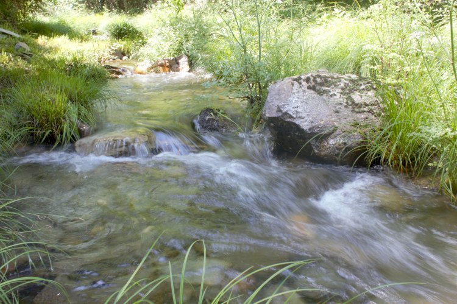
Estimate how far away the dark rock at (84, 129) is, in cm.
462.5
